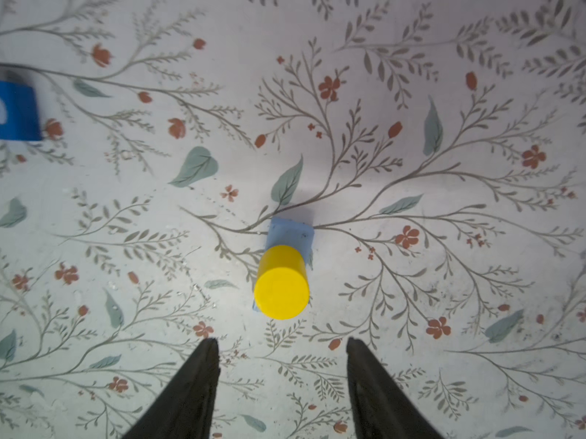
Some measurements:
[request] Need depth of the spot at pixel (355, 371) from the camera. Give it in meters. Use a full sentence.
[reply] The camera sees the spot at pixel (355, 371) at a depth of 0.086 m.
[request] So is the spot at pixel (396, 219) further from the camera than 0.3 m, would you say?
[reply] No
[request] Hey, which is nearer the camera, the light blue block @ (290, 232) or the yellow cylinder @ (281, 282)? Use a full sentence.
[reply] Looking at the light blue block @ (290, 232) and the yellow cylinder @ (281, 282), the camera sits closer to the yellow cylinder.
[request] How far would I have to move to get from the light blue block @ (290, 232) to the yellow cylinder @ (281, 282) in a straight line (meters)? Use a full sentence.
[reply] Between the light blue block @ (290, 232) and the yellow cylinder @ (281, 282), the distance is 0.036 m.
[request] I'd like the distance from the camera to the spot at pixel (499, 82). Give it in meters. Use a full sentence.
[reply] The spot at pixel (499, 82) appears at a camera distance of 0.152 m.
